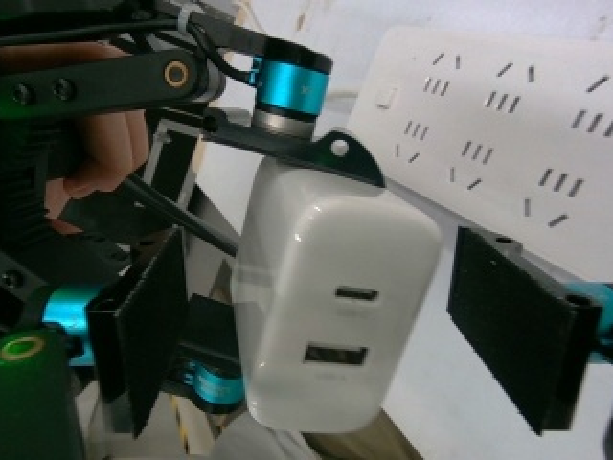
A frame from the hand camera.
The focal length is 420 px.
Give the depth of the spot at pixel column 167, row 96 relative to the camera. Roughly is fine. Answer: about 3 inches
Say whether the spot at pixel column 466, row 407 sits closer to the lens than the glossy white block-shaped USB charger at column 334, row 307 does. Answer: nope
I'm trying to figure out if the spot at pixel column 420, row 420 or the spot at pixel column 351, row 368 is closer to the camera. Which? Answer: the spot at pixel column 351, row 368
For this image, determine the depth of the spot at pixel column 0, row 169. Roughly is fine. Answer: about 3 inches
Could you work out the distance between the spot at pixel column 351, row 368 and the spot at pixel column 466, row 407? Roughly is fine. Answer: about 7 inches
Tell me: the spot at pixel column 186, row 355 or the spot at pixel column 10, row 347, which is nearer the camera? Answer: the spot at pixel column 10, row 347
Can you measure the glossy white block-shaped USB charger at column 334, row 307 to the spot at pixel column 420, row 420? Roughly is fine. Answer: about 8 inches
